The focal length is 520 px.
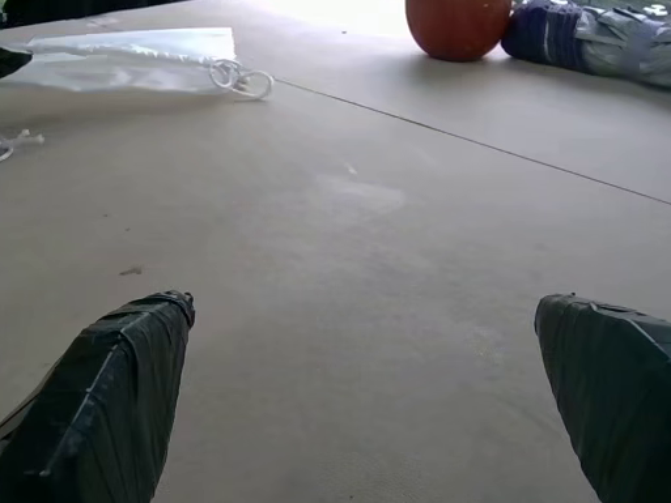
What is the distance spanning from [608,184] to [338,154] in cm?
14.3

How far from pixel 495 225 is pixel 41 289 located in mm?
190

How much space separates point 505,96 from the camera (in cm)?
38.9

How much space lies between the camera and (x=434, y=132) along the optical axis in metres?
0.32

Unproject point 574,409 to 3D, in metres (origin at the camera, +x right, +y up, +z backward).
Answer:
(0.041, -0.027, -0.089)

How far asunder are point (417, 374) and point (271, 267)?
0.07 metres

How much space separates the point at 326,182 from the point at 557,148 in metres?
0.14

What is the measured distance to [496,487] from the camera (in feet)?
0.42

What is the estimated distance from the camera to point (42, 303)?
18.0 centimetres

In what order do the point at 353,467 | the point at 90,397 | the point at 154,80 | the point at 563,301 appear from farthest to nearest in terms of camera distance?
the point at 154,80 → the point at 353,467 → the point at 563,301 → the point at 90,397

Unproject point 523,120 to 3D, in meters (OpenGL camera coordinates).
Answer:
(0.124, 0.086, -0.346)

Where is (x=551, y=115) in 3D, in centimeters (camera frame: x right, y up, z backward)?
(14.5, 9.2, -35.5)

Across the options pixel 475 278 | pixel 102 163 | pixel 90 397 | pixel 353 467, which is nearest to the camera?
pixel 90 397

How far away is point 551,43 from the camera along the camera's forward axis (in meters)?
0.43

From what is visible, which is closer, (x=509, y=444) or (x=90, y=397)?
(x=90, y=397)

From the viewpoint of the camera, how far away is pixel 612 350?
0.08 meters

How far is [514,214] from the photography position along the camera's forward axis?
0.799ft

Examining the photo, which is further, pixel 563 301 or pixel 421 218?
pixel 421 218

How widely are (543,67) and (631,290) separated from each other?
12.31 inches

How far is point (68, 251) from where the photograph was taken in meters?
0.21

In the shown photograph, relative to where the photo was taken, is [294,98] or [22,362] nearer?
[22,362]

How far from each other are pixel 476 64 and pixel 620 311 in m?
0.42

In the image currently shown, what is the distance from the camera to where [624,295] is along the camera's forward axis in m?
0.20
